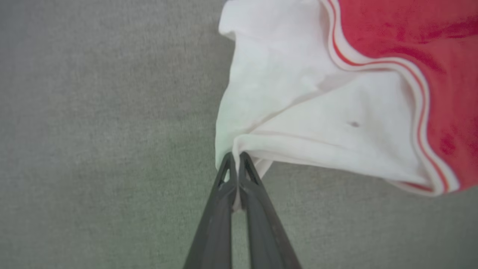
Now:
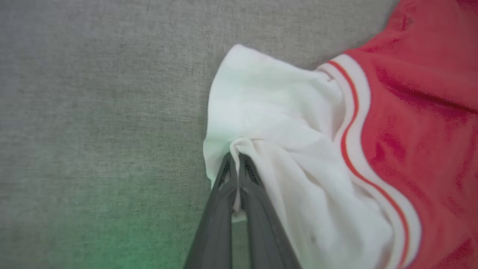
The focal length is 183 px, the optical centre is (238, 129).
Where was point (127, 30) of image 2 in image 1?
[174, 68]
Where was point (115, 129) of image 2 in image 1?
[185, 141]
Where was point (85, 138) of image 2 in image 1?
[166, 151]
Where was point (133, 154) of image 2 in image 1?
[200, 156]
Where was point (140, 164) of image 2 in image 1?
[206, 162]
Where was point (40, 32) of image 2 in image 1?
[116, 83]
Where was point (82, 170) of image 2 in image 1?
[169, 172]
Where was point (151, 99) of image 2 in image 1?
[203, 115]
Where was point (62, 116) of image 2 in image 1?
[148, 139]
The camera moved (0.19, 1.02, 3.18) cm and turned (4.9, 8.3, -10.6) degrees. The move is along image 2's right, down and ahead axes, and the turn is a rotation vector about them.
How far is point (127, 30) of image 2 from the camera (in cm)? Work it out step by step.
Match in image 1: (174, 68)
Lens distortion: small
Without the rotation = (174, 68) rotated by (-4.9, -8.3, 10.6) degrees = (157, 68)
Shift in y = 68 − 30 = 38 px
Pixels from centre = 68 − 129 = -61 px
Depth = (focal length × move down − pixels from centre × move ahead) ÷ shift = (183 × 1.02 − (-61) × 3.18) ÷ 38 = (186.66 − (-193.98)) ÷ 38 = 380.64 ÷ 38 = 10.0 cm
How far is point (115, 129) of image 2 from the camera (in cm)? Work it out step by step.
Match in image 1: (185, 141)
Lens distortion: small
Without the rotation = (185, 141) rotated by (-4.9, -8.3, 10.6) degrees = (151, 145)
Shift in x = 151 − 115 = 36 px
Pixels from centre = 151 − 238 = -87 px
Depth = (focal length × move right − pixels from centre × move ahead) ÷ shift = (183 × 0.19 − (-87) × 3.18) ÷ 36 = (34.77 − (-276.66)) ÷ 36 = 311.43 ÷ 36 = 8.7 cm
